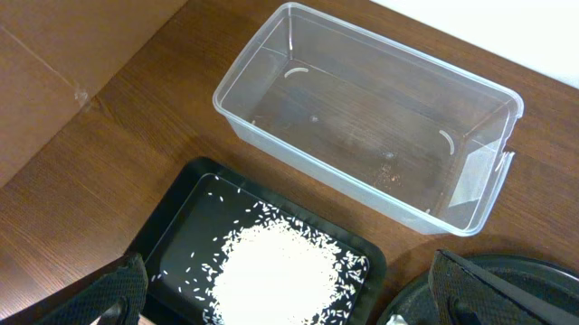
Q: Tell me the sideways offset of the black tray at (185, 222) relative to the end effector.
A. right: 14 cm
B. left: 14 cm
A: B. left: 14 cm
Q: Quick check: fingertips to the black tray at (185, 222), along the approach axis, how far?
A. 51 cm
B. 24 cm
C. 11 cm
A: B. 24 cm
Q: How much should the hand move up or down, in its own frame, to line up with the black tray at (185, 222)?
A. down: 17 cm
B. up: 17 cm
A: A. down: 17 cm
